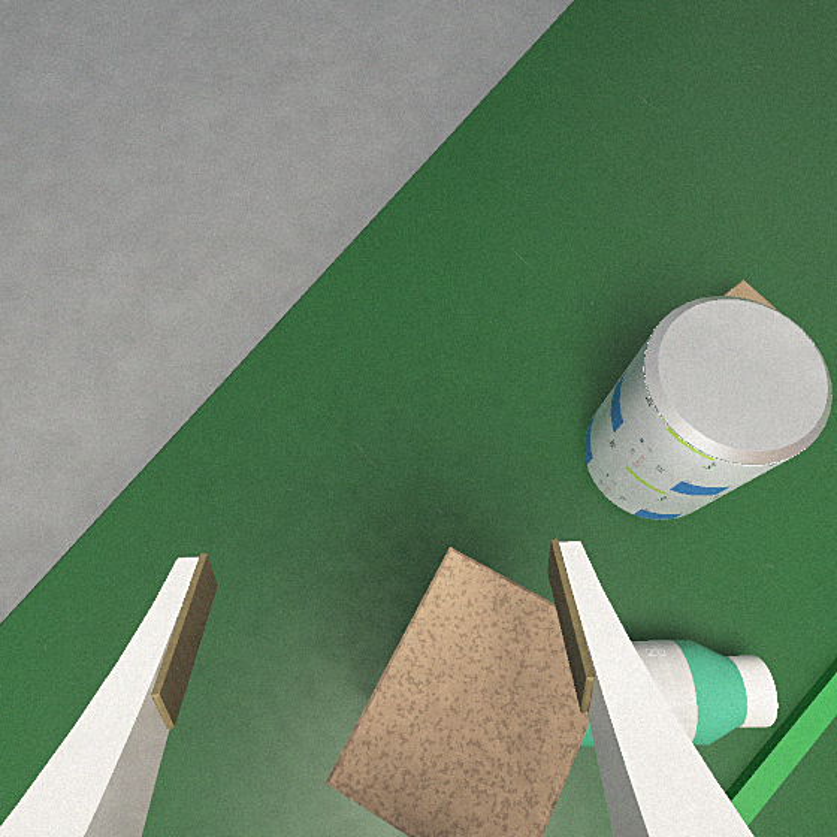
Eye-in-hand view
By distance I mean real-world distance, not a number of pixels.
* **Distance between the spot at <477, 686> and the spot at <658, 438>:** 152 millimetres
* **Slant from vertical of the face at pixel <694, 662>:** 55°
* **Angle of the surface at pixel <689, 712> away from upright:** 71°
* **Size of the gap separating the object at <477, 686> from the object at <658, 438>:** 93 millimetres
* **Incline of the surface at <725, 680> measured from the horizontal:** 30°
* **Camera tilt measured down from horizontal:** 69°
